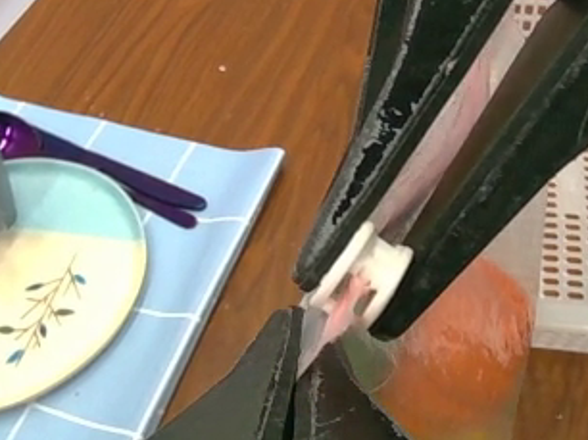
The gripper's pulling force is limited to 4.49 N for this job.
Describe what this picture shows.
Black gripper fingers hold the white slider of a clear bag with something orange inside, over a wooden table with a decorated plate, purple utensils on a blue cloth and a white perforated container.
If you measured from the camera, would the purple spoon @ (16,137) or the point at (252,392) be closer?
From the camera's viewpoint, the closer of the purple spoon @ (16,137) and the point at (252,392) is the point at (252,392).
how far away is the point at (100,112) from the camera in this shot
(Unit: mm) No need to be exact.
Along the camera's viewing axis, the point at (100,112) is 644 mm out.
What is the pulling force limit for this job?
4.49 N
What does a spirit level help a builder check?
It helps check whether a surface is perfectly horizontal or vertical.
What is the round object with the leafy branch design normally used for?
It is normally used for serving or eating food.
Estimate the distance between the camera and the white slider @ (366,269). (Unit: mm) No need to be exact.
In camera coordinates, the white slider @ (366,269) has a depth of 122 mm.
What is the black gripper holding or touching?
It is gripping a small white slider on a clear bag.
